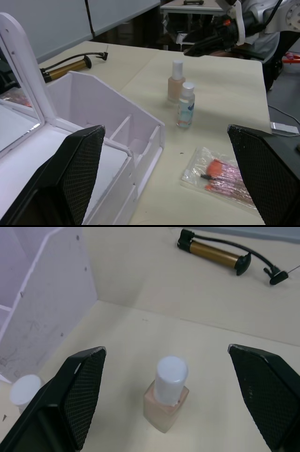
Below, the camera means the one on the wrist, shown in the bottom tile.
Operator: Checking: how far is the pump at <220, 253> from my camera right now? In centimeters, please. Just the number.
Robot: 38.8
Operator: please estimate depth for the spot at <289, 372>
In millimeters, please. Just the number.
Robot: 65
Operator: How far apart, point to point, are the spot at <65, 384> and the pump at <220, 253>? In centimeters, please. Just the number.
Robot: 41.9
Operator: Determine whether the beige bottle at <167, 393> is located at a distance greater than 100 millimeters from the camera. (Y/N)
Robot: Y.
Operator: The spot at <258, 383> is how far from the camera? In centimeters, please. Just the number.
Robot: 7.6
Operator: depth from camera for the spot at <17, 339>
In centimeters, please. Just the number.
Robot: 19.7
